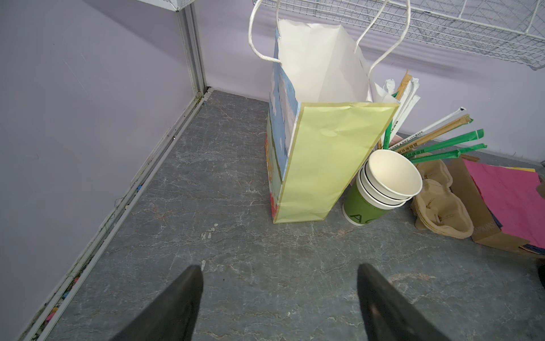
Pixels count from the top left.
Query: Would you say the spot at pixel (180,207) is behind the open green paper bag at pixel (329,159), depth-wise, from the camera's view?
Result: yes
Query: Which is nearer to the camera, would you say: the spot at pixel (384,294) or the spot at pixel (456,172)?
Result: spot at pixel (384,294)
Query: which one closer to camera, the spot at pixel (198,136) or the spot at pixel (374,284)?
Result: spot at pixel (374,284)
Query: what's the real distance the spot at pixel (198,136) to the spot at pixel (374,284)
(in millimetres) Just the number.
Result: 501
Query: Check: the spot at pixel (72,109) nearer than 150 millimetres to camera?
Result: no
Query: What depth does the camera see the spot at pixel (66,195) at (millimetres)? Just the number.
Result: 318
Query: Based on this photo, what's the distance between the spot at pixel (180,207) and the open green paper bag at pixel (329,159) (millimetres)? Just the number.
Result: 307
